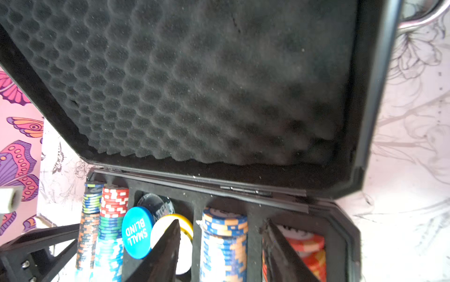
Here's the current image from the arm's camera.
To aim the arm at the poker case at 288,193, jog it 0.046 meters right and 0.008 meters up.
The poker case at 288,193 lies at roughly 0.109 meters from the camera.
